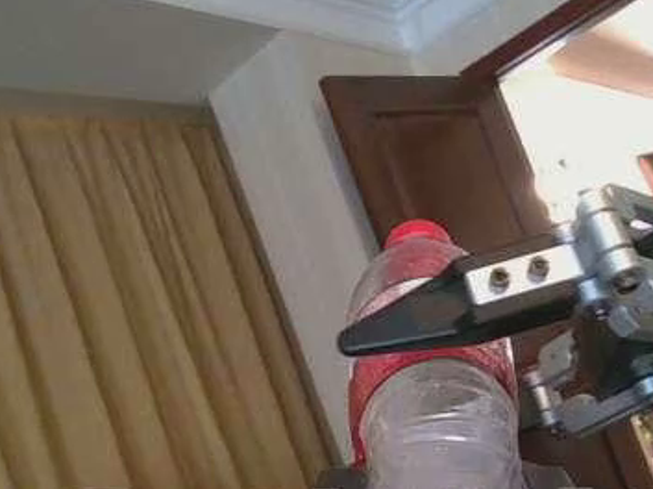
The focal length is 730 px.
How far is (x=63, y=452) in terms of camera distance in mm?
2286

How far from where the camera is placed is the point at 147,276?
270.9 cm

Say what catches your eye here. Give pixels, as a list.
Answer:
- bottle (439, 438)

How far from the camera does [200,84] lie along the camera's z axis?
2.657 m

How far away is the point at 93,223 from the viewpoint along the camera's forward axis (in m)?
2.684

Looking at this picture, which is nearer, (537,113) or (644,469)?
(644,469)

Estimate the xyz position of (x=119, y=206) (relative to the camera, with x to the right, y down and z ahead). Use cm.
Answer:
(-74.7, -13.1, 277.6)

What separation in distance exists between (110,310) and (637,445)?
1893 mm

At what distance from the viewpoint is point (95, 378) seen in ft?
7.991

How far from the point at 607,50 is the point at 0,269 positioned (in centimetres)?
216.6

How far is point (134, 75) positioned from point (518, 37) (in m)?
1.342

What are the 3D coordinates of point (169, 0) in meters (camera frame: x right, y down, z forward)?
(-0.430, -0.672, 2.159)

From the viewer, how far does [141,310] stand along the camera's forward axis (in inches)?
105.02

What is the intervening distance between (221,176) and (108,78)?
0.770 metres

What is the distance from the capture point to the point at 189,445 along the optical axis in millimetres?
2564

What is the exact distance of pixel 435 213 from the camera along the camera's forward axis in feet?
7.702

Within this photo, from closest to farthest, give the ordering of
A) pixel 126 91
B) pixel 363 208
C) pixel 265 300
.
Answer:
pixel 363 208 < pixel 126 91 < pixel 265 300

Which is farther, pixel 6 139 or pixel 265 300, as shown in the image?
pixel 265 300
